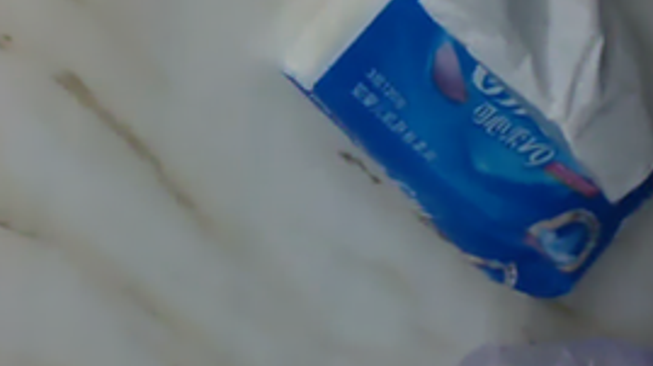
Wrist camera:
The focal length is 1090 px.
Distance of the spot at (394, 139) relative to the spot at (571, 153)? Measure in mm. About 65 mm
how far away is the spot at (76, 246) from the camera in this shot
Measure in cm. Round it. About 40 cm
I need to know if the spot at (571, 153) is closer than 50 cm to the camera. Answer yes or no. Yes
